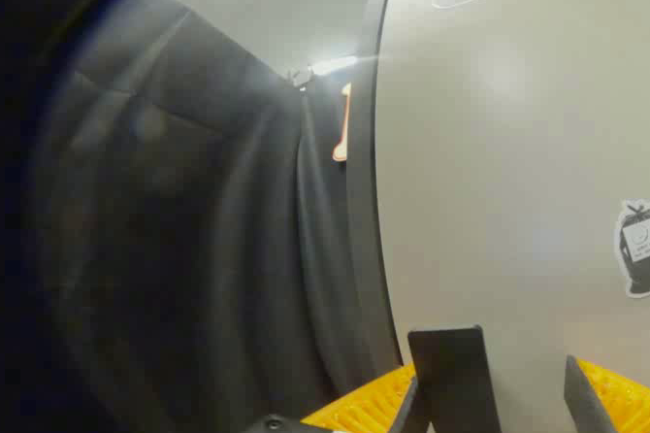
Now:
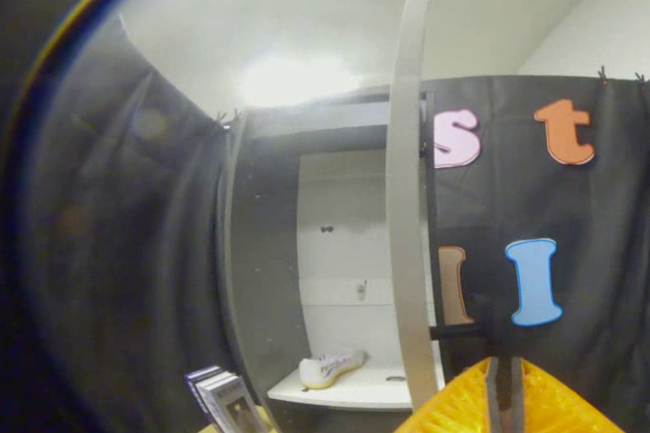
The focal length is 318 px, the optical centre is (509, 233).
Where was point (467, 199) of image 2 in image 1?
hidden
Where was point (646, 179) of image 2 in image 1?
out of view
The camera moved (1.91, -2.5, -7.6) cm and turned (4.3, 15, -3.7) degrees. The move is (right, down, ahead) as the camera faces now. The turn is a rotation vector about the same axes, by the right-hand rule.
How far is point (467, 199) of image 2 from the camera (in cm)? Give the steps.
Same point in image 1: hidden, so can't triangulate
Depth by eye ≈ 100.6 cm
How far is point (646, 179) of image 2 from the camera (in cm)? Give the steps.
Same point in image 1: out of view, so can't triangulate
Depth by eye ≈ 99.7 cm
